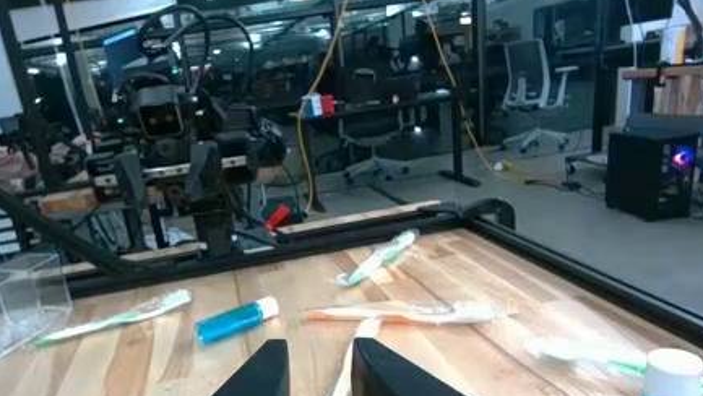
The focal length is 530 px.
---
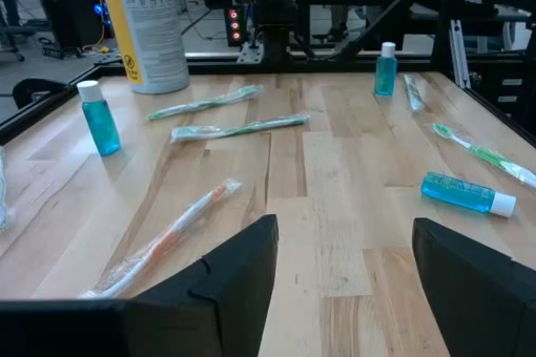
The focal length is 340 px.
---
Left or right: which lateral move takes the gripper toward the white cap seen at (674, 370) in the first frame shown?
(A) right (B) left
(A)
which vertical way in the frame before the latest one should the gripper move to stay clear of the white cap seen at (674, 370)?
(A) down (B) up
(B)
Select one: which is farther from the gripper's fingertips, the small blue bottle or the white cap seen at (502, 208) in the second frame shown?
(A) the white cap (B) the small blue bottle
(B)
